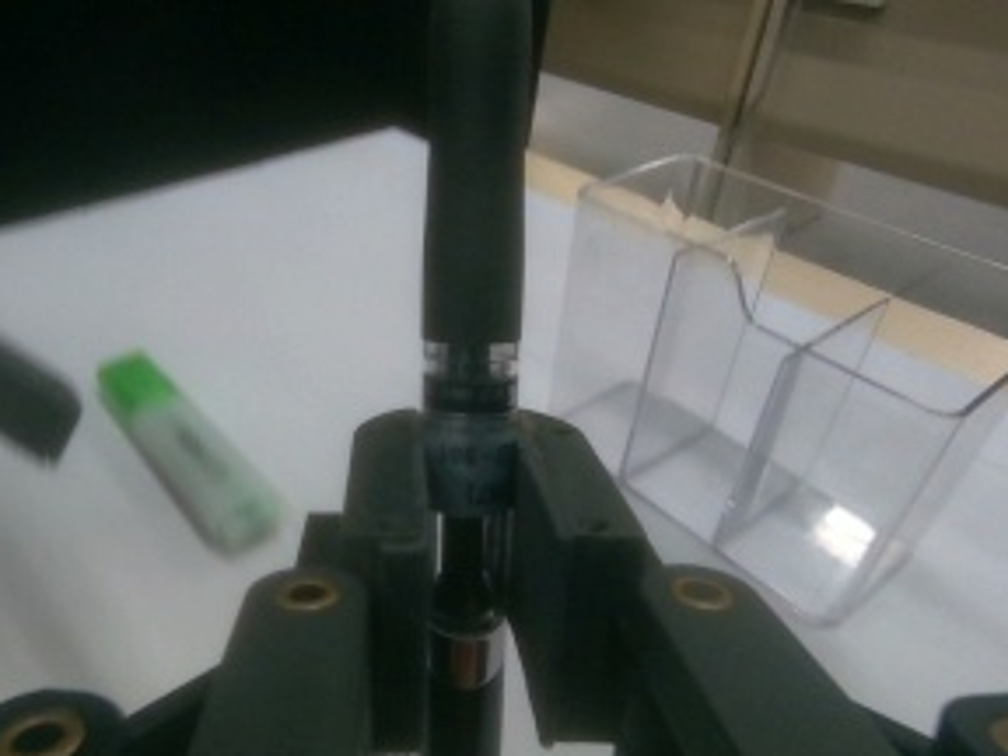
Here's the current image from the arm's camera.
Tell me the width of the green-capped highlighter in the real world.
2.7 cm or so.

